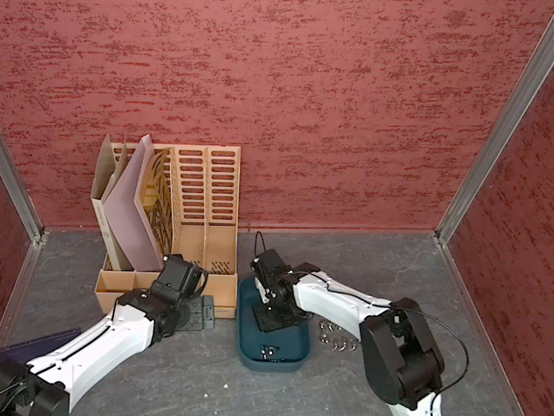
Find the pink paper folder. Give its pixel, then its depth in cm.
(137, 239), 102.4 cm
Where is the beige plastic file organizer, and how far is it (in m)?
(189, 196), 1.174 m
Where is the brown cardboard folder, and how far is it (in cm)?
(108, 165), 98.5 cm
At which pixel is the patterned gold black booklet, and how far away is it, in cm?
(157, 199), 102.9 cm
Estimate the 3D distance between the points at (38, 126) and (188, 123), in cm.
35.9
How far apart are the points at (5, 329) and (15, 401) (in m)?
0.65
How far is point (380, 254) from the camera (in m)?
1.19
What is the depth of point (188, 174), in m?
1.11
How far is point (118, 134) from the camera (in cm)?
102.5
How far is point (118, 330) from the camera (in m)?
0.57
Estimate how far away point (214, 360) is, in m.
0.98
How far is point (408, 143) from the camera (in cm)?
105.0
